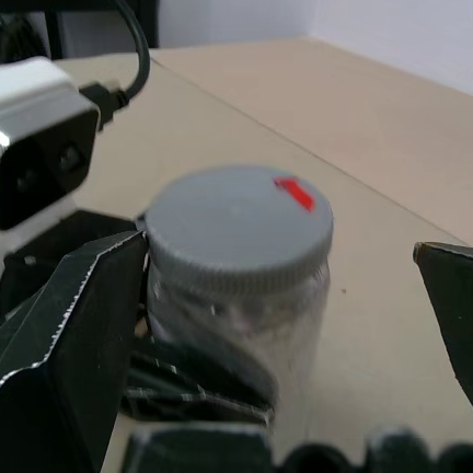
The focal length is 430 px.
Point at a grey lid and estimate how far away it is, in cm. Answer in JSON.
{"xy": [242, 229], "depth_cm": 10.5}
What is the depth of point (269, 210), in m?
0.113
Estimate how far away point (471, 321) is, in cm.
8.0
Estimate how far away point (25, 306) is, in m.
0.065
